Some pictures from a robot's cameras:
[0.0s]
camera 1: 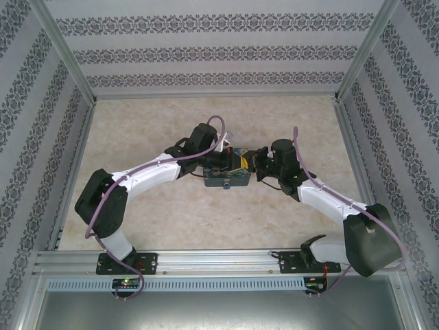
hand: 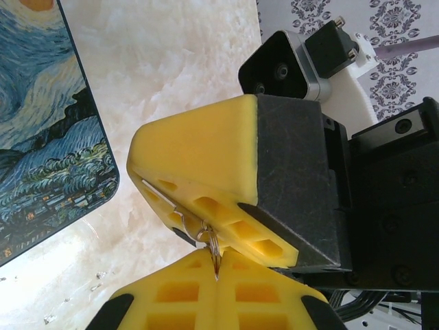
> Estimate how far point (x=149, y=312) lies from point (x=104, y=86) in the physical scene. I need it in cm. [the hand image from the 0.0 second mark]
22.2 cm.
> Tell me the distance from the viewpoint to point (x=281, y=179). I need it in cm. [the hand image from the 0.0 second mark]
7.5 cm.
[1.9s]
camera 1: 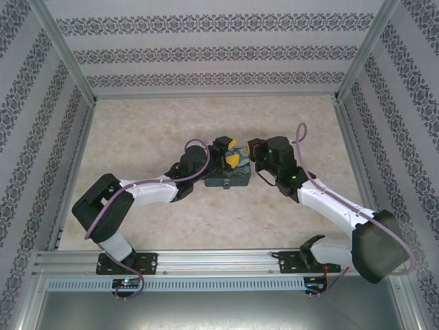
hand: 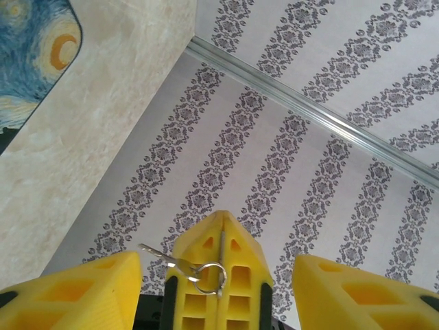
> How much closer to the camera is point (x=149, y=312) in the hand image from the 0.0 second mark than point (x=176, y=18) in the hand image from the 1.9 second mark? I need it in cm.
42.6 cm.
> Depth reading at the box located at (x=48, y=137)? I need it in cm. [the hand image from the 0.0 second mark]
13.1 cm.
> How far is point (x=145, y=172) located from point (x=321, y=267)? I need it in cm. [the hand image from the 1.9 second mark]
59.7 cm.
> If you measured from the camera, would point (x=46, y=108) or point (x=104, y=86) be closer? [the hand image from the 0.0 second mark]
Point (x=46, y=108).
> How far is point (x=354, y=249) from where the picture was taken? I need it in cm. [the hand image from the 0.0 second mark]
9.4 cm.
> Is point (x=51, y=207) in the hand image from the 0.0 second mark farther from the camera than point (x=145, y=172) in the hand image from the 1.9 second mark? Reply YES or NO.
NO.
